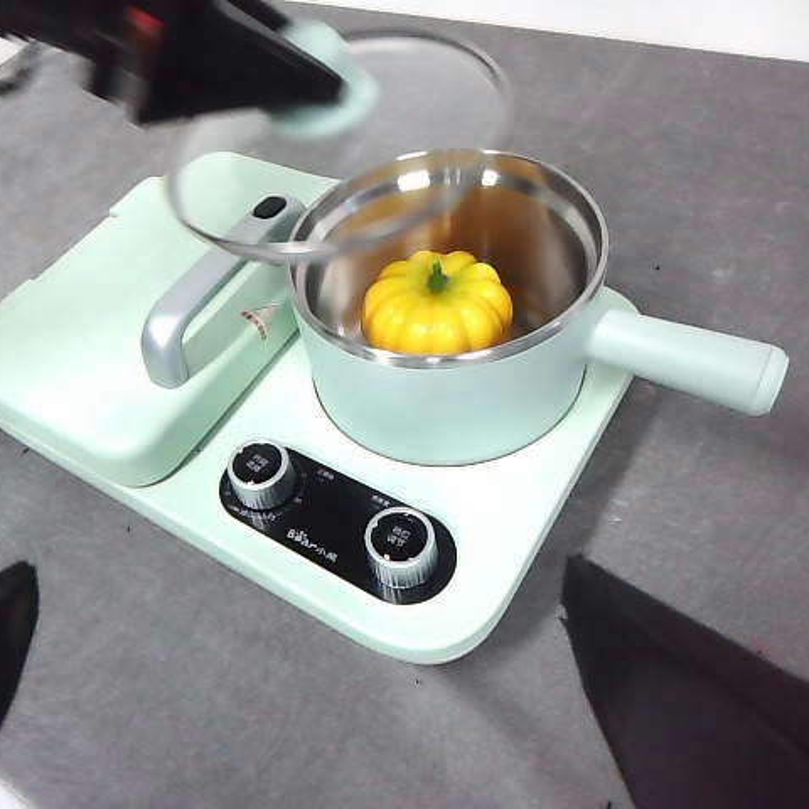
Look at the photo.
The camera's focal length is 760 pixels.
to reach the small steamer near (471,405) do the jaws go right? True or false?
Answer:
True
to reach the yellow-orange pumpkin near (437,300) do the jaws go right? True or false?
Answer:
True
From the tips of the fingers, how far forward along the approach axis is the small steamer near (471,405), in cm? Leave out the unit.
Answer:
22.6
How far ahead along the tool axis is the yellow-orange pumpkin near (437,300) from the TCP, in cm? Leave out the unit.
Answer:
28.9
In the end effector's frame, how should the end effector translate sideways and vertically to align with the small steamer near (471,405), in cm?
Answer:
8.0 to the right, 5.8 down
